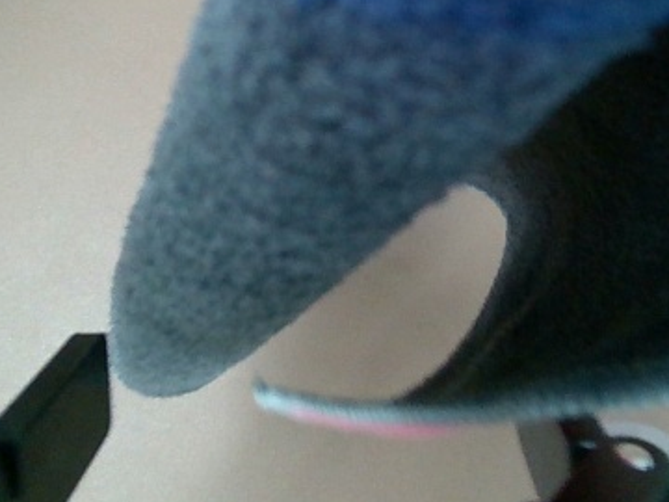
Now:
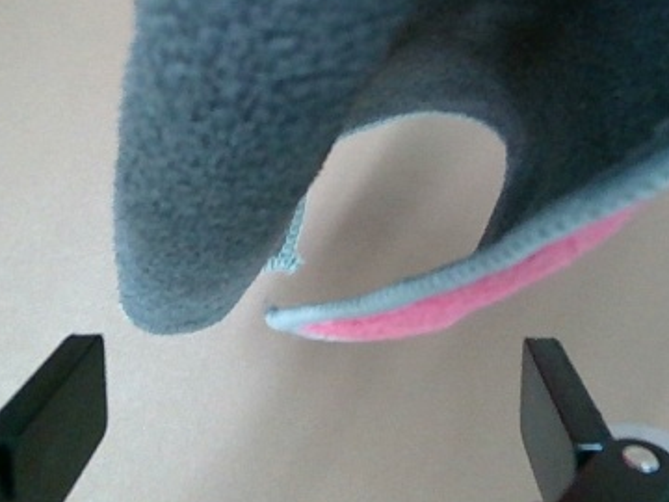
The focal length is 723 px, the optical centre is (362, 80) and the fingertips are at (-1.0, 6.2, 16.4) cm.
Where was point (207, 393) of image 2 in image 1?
[186, 445]
